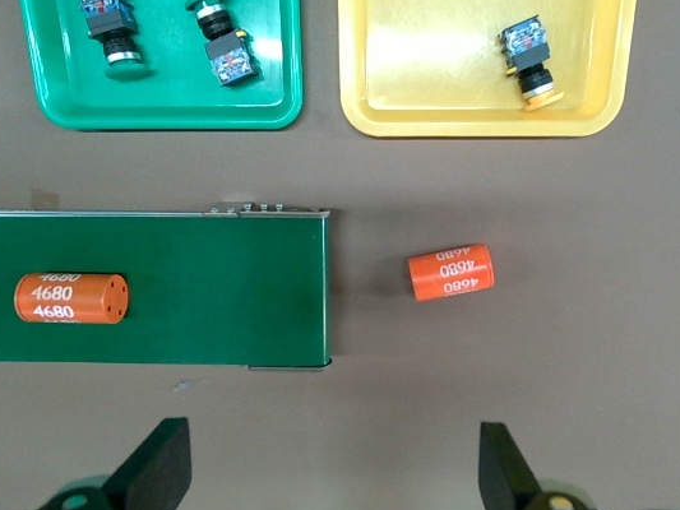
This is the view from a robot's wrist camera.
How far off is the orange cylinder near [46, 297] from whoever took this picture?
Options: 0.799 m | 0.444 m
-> 0.444 m
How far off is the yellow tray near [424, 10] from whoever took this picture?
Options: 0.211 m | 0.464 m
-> 0.464 m
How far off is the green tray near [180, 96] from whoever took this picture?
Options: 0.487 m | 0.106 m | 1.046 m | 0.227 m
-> 0.487 m
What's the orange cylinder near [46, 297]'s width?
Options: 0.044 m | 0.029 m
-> 0.044 m
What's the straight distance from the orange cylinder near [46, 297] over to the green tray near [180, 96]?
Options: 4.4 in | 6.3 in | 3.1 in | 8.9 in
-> 8.9 in
